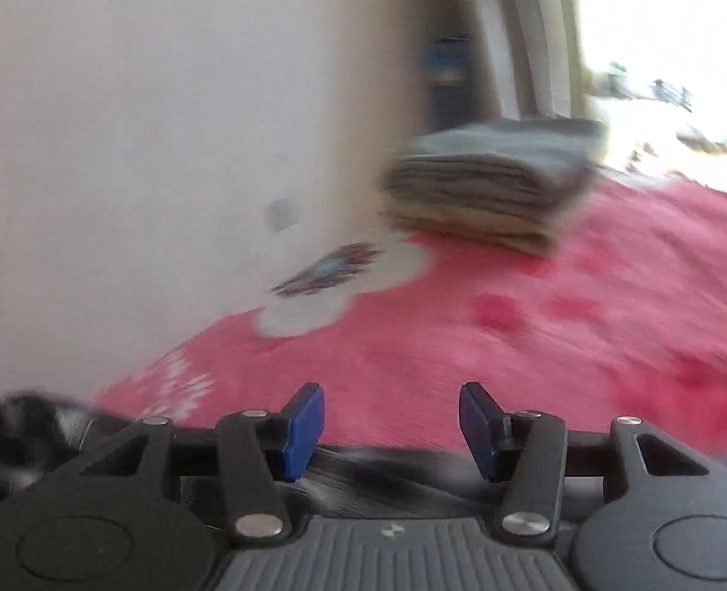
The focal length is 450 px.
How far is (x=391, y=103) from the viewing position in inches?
55.20

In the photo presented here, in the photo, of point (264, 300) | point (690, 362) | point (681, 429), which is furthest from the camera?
point (264, 300)

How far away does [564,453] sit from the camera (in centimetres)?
7.5

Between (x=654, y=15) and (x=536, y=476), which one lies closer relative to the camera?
(x=536, y=476)

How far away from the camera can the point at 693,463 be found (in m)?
0.06

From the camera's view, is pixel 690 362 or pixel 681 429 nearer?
pixel 681 429

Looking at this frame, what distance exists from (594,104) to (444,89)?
71.9 cm

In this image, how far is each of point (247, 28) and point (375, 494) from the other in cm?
115.3

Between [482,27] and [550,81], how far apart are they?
0.31 meters

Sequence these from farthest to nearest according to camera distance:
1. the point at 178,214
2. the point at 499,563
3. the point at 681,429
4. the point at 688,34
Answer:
the point at 688,34
the point at 178,214
the point at 681,429
the point at 499,563

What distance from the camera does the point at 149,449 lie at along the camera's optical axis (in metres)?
0.08

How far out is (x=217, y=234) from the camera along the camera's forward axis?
114.1 cm

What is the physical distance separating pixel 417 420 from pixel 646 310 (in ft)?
0.72

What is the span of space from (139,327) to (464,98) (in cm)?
120.6

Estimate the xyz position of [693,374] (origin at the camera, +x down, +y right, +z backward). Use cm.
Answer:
(5.7, 23.0, -25.7)

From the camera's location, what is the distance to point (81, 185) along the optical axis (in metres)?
0.86

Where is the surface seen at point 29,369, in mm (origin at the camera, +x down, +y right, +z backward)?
(178, -793, -857)

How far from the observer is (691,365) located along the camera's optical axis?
0.867 ft

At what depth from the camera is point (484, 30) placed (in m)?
1.23

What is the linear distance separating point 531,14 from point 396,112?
58.4 centimetres

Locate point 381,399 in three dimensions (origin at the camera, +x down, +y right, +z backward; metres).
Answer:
(0.070, 0.012, -0.303)

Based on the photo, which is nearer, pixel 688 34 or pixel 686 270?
pixel 686 270

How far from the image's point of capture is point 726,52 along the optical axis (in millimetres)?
1566
